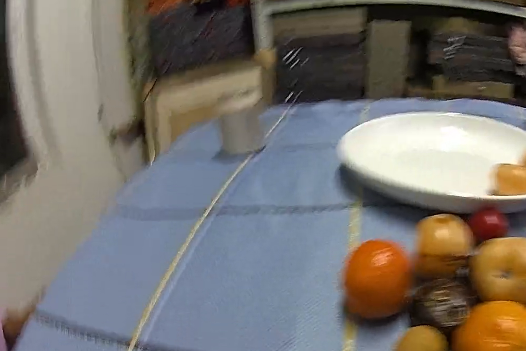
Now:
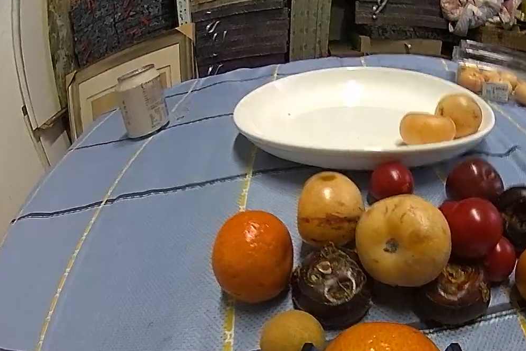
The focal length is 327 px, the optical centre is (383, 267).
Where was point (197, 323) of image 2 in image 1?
[318, 331]
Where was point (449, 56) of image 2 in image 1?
[522, 103]
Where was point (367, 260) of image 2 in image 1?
[478, 290]
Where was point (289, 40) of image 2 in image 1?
[365, 75]
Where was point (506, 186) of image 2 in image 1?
out of view
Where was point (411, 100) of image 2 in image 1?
[497, 149]
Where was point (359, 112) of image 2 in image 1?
[450, 157]
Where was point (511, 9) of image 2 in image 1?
out of view
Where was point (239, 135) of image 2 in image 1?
[341, 167]
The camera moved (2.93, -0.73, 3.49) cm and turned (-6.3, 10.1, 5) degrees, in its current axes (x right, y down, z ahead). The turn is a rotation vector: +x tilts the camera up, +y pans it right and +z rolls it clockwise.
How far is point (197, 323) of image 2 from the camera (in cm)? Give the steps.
Same point in image 1: (318, 331)
Lens distortion: too large to triangulate
Depth ≈ 15.5 cm
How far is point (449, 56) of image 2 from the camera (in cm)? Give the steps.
Same point in image 1: (522, 103)
Lens distortion: too large to triangulate
Depth ≈ 121.7 cm
